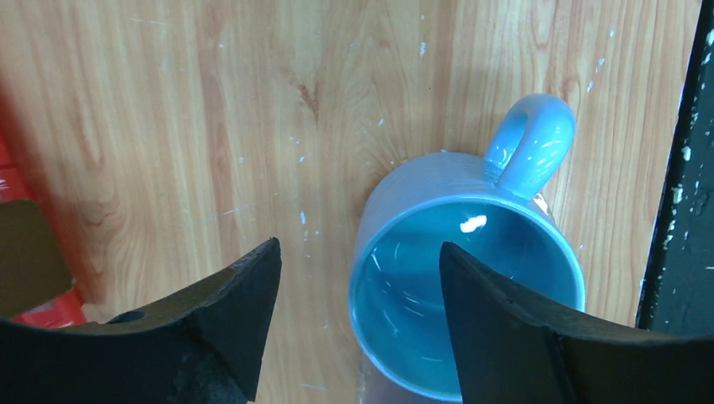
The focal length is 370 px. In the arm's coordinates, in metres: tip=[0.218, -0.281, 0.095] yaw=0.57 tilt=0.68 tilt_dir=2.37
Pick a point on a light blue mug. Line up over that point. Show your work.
Light blue mug: at (462, 198)
Spot straight below the gripper: (360, 248)
Error right in the picture ≈ 0.038 m
Error up in the picture ≈ 0.024 m
Picture right, in the arm's axes = (cos(yaw), sin(yaw)) = (cos(0.57), sin(0.57)) = (0.842, 0.540)
Picture up, in the arm's axes = (-sin(yaw), cos(yaw)) = (-0.540, 0.842)
Move = error right × picture right + error up × picture up = 0.038 × (0.842, 0.540) + 0.024 × (-0.540, 0.842) = (0.019, 0.041) m
Target = tip + move = (0.218, -0.281) + (0.019, 0.041) = (0.237, -0.240) m
Distance to move = √(0.019² + 0.041²) = 0.045 m
Lined up already (within 0.02 m)? 0.045 ≥ 0.02, so no
